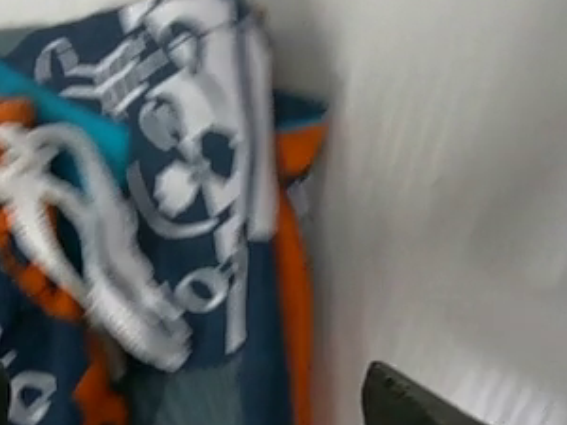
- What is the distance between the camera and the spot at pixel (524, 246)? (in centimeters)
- Approx. 16.6 centimeters.
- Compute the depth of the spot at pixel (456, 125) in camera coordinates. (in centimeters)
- Approx. 17.3 centimeters.
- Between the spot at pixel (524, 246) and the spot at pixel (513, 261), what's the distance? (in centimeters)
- Approx. 0.4 centimeters.
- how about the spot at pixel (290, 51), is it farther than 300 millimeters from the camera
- No.
